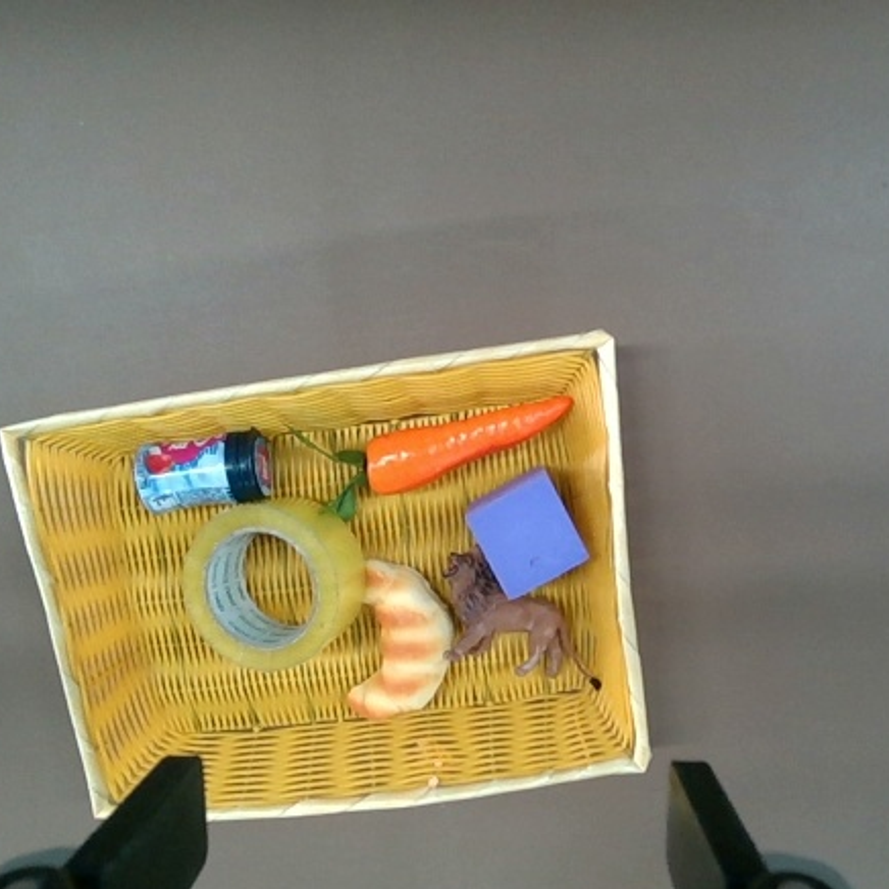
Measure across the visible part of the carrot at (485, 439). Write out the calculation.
True size ≈ 12.3 cm
Endpoints: (367, 469), (551, 423)
Size in the image = sqrt((551 - 367)^2 + (469 - 423)^2) = 190 px
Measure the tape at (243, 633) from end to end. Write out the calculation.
True size ≈ 11.9 cm
Endpoints: (184, 585), (363, 585)
Size in the image = 363 - 184 = 179 px
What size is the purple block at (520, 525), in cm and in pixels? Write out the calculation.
True size ≈ 6.6 cm
Endpoints: (501, 486), (548, 579)
Size in the image = sqrt((548 - 501)^2 + (579 - 486)^2) = 104 px
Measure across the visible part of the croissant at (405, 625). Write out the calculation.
True size ≈ 10.1 cm
Endpoints: (394, 713), (413, 570)
Size in the image = sqrt((413 - 394)^2 + (713 - 570)^2) = 144 px
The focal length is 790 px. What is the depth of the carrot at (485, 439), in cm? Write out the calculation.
Distance = focal length * true size / size in the image = 790 * 12.3 / 190 = 51.1 cm
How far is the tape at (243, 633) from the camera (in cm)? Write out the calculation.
Distance = focal length * true size / size in the image = 790 * 11.9 / 179 = 52.5 cm
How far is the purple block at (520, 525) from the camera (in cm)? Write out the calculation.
Distance = focal length * true size / size in the image = 790 * 6.6 / 104 = 50.1 cm
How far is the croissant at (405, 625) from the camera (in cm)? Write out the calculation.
Distance = focal length * true size / size in the image = 790 * 10.1 / 144 = 55.4 cm
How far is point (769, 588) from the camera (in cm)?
56.5
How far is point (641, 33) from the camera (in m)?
0.504
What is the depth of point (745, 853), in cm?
11.5
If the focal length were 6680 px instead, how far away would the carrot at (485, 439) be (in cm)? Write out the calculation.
Distance = focal length * true size / size in the image = 6680 * 12.3 / 190 = 432.4 cm
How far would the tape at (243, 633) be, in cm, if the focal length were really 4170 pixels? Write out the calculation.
Distance = focal length * true size / size in the image = 4170 * 11.9 / 179 = 277.2 cm
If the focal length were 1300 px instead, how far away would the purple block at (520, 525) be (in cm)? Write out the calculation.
Distance = focal length * true size / size in the image = 1300 * 6.6 / 104 = 82.5 cm
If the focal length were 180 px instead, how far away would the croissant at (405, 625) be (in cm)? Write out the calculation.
Distance = focal length * true size / size in the image = 180 * 10.1 / 144 = 12.6 cm
